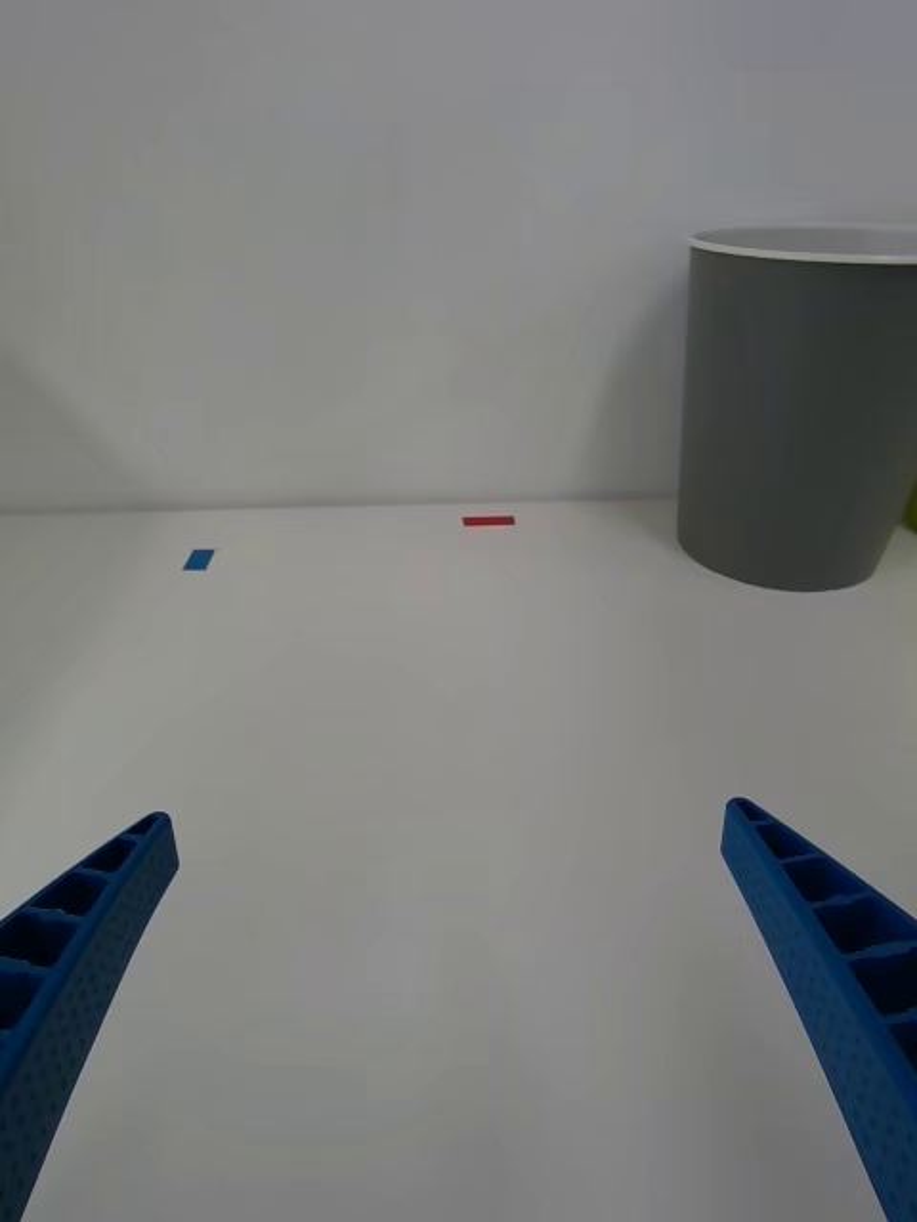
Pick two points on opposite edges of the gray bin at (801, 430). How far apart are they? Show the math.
Physical span ≈ 28.7 cm
Edge pixels: (795, 589), (804, 228)
Span in pixels = sqrt((804 - 795)^2 + (589 - 228)^2) = 361 px
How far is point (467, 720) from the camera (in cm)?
43.0
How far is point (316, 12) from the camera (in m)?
0.51
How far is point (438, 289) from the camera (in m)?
0.60
